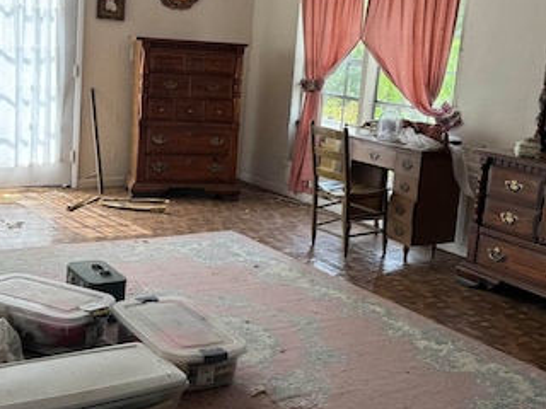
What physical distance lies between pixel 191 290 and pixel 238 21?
369 centimetres

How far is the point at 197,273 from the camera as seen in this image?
4145mm

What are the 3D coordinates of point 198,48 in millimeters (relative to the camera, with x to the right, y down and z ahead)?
(-621, -1304, 5979)

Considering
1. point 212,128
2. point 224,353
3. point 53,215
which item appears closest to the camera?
point 224,353

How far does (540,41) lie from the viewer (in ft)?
14.8

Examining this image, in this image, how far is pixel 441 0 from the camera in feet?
16.5

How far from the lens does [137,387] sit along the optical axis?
2.37 meters

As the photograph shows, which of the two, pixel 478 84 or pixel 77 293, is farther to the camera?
pixel 478 84

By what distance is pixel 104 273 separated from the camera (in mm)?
3275

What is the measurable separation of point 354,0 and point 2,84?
290 centimetres

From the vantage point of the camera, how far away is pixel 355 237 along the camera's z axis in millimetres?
5346

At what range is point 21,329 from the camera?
113 inches

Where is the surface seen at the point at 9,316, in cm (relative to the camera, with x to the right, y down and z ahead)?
(-105, 44, 288)

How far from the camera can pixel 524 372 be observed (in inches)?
128

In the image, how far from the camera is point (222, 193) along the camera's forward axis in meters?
6.28

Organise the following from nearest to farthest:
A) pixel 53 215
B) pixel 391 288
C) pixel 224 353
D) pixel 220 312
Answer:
pixel 224 353 → pixel 220 312 → pixel 391 288 → pixel 53 215

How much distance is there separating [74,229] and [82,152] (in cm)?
150

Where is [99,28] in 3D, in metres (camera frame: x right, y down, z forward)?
(-1.48, -1.51, 6.08)

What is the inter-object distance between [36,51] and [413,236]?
336 centimetres

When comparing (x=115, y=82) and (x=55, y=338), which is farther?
(x=115, y=82)

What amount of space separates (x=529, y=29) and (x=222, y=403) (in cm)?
314

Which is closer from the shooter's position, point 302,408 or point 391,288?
point 302,408

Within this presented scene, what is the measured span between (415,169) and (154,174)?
2343 millimetres
